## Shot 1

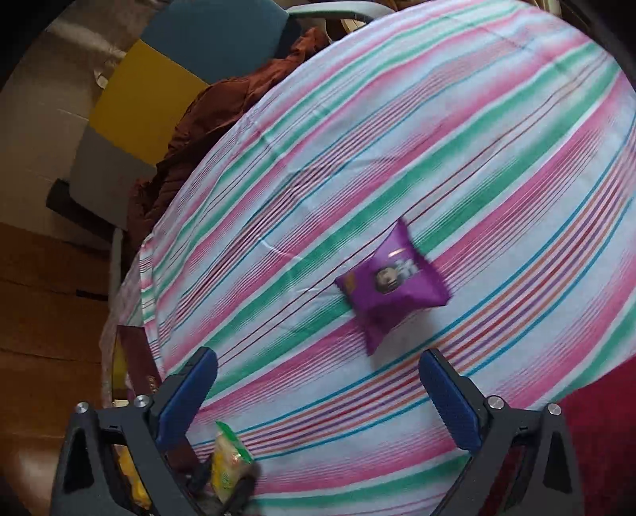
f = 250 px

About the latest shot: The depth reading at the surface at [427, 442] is 11.5 cm.
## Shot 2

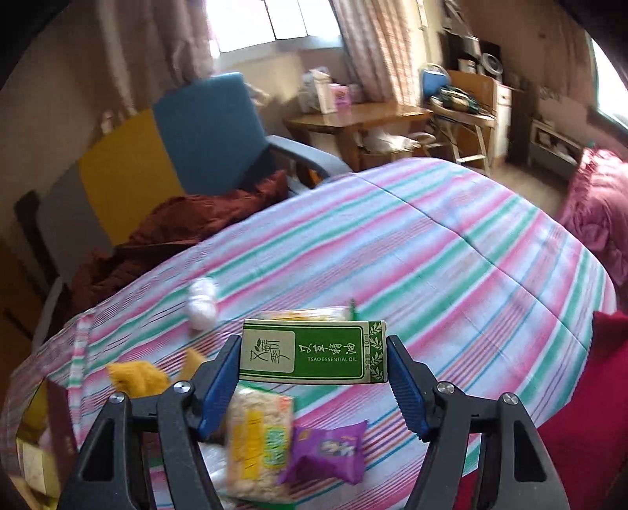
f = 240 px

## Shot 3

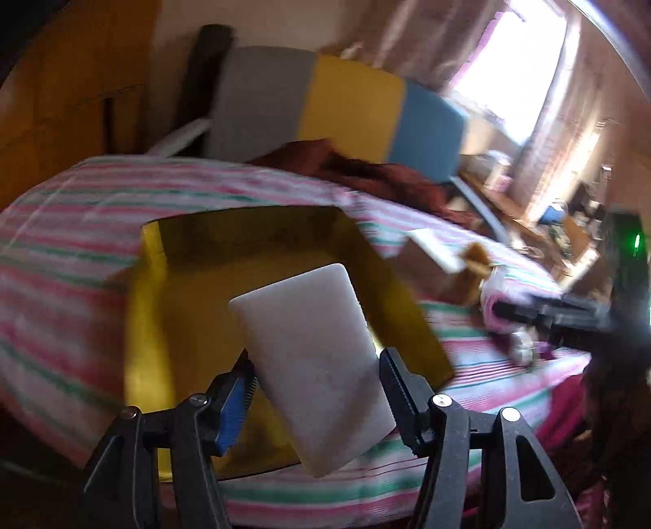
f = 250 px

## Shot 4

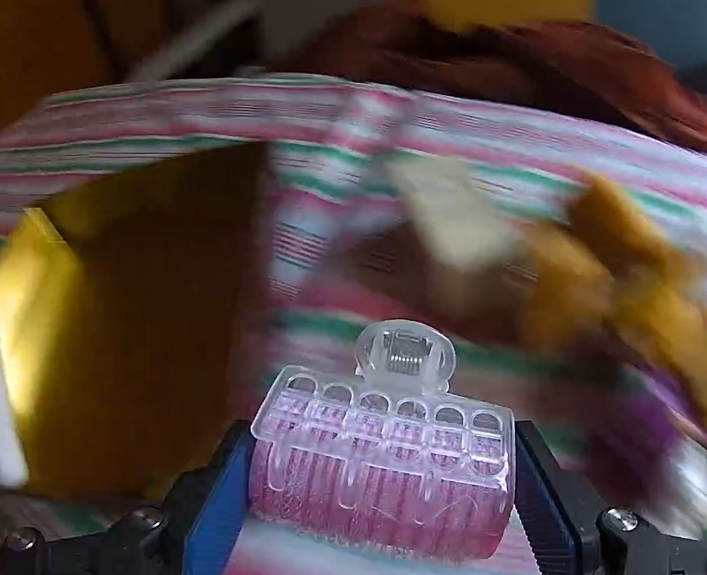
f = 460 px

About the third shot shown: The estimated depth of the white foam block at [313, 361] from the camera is 10.4 cm.
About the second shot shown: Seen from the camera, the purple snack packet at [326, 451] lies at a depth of 13.4 cm.
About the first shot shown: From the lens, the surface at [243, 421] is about 19.4 cm away.
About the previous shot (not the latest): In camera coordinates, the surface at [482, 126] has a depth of 108.3 cm.
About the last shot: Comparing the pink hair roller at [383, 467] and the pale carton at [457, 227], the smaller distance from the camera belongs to the pink hair roller.
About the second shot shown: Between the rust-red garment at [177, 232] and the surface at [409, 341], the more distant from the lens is the rust-red garment at [177, 232].
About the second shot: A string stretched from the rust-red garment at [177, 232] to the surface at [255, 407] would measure 45.1 cm.
